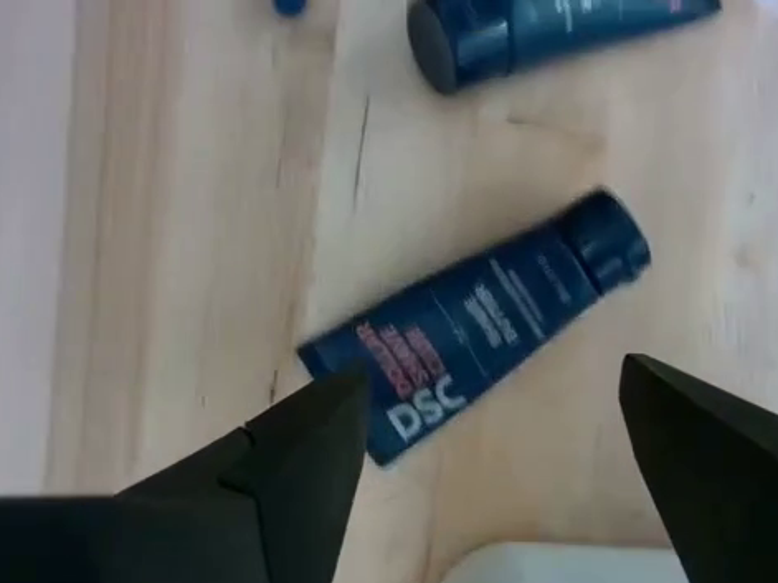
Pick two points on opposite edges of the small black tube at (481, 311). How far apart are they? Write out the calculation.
Physical size ≈ 3.6 cm
Edge pixels: (450, 266), (519, 365)
Apparent size = √((519 − 450)² + (365 − 266)²) = 121 px
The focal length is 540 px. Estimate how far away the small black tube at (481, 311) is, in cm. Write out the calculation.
Depth = focal length × physical size ÷ apparent size = 540 × 3.6 ÷ 121 = 16.1 cm
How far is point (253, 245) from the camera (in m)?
0.16
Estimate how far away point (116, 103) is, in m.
0.16
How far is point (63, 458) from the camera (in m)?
0.15
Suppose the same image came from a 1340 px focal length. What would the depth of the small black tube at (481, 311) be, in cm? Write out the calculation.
Depth = focal length × physical size ÷ apparent size = 1340 × 3.6 ÷ 121 = 39.9 cm
